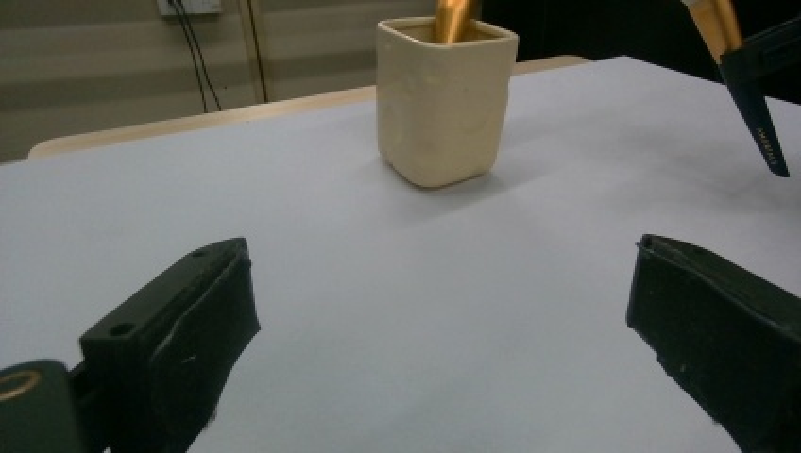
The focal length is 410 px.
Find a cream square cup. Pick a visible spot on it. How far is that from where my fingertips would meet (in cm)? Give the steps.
Where the fingertips would meet: pixel (436, 253), depth ≈ 11.4 cm
Cream square cup: pixel (441, 80), depth ≈ 26.2 cm
Forward = object depth - fingertip depth = 26.2 - 11.4 = 14.8 cm
Right of the fingertips ≈ 1.6 cm
Down from the fingertips ≈ -10.1 cm
Straight-line distance = √(forward² + right² + down²) = √(14.8² + 1.6² + (-10.1)²) = 18.0 cm
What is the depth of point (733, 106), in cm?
49.2
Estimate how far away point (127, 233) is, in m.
0.270
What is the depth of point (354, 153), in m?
0.365
